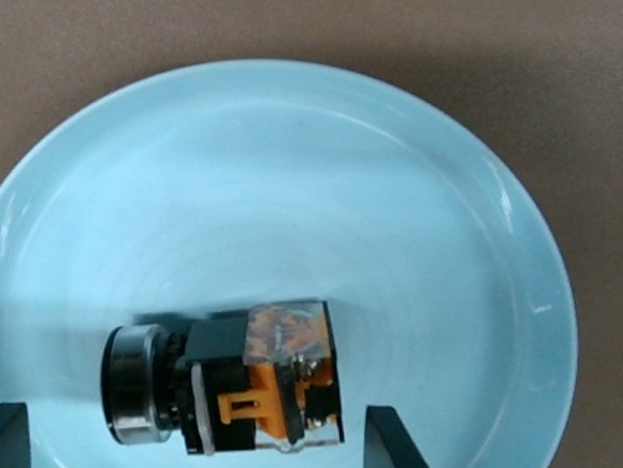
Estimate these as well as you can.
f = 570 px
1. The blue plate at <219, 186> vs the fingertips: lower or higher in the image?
higher
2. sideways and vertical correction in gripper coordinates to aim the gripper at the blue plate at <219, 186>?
6 millimeters to the right, 72 millimeters up
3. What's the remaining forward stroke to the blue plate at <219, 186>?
14 millimeters
